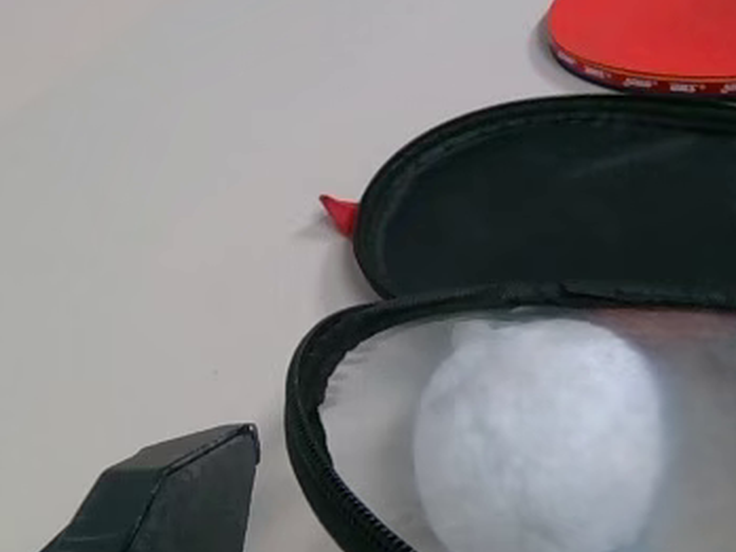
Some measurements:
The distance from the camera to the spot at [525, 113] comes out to 14.1 inches.
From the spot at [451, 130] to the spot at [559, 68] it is 3.2 inches.
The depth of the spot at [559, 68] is 15.6 inches.
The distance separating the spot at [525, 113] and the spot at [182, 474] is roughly 12.0 inches.
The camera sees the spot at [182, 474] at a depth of 3.2 inches.
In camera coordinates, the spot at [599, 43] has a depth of 15.6 inches.
